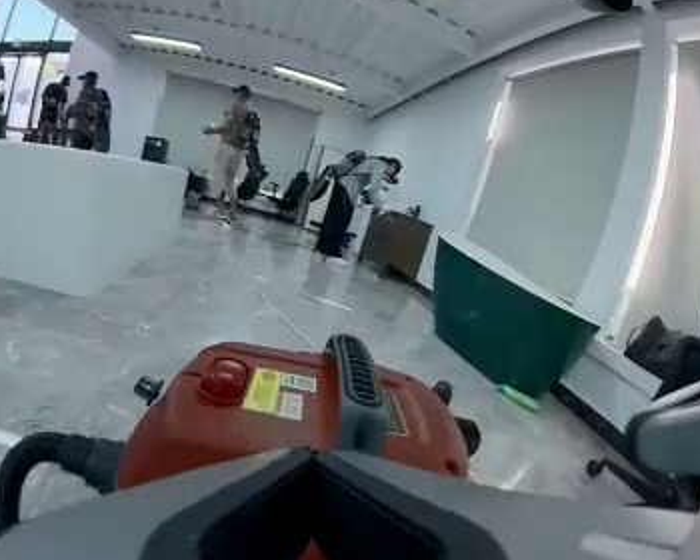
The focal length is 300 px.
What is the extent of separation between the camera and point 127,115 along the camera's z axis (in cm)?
465.0

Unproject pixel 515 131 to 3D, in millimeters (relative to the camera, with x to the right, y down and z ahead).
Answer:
(1665, -1486, 2734)

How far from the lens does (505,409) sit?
51.25 inches

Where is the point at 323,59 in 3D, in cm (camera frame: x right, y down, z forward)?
(-33.7, -358.6, 429.8)

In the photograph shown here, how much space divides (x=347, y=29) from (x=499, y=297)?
153.95 inches

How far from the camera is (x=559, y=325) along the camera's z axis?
1.318 metres

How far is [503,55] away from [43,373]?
14.592 ft

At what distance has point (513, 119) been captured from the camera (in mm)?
2764

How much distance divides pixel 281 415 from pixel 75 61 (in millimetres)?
7719

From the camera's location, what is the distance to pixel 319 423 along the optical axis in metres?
0.205

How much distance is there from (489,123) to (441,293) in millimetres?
2274

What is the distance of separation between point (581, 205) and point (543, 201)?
36.5cm

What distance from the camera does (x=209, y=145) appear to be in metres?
5.471

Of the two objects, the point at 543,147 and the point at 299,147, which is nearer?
the point at 543,147

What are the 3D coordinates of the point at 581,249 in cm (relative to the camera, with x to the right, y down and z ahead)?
(170.2, -24.7, 198.5)

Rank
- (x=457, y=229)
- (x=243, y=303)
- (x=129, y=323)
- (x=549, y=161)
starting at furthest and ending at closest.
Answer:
(x=457, y=229) > (x=549, y=161) > (x=243, y=303) > (x=129, y=323)

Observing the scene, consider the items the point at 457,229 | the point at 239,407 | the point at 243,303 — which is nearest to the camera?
the point at 239,407

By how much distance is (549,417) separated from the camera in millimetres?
1359

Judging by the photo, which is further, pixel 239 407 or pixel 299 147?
pixel 299 147

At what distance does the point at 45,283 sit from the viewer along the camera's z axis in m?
0.849

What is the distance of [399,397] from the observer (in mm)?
264

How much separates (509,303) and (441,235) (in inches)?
31.04

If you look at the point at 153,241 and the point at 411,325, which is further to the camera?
the point at 411,325
